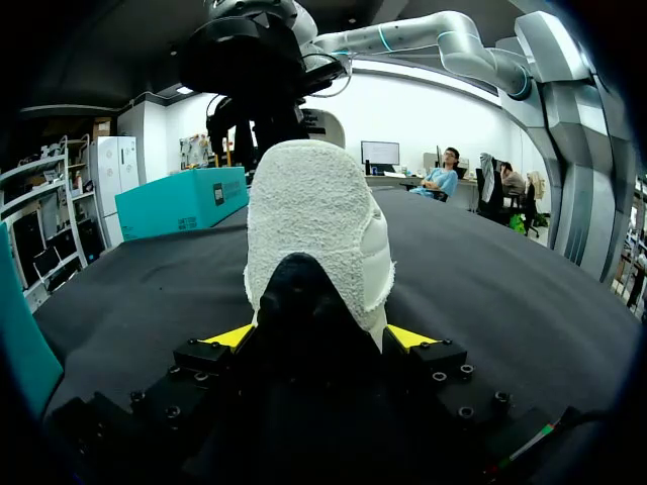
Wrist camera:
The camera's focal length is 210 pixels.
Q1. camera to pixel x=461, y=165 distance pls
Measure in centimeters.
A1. 285

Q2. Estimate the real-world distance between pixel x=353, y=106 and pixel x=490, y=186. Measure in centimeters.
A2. 226

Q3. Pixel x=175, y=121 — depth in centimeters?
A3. 257

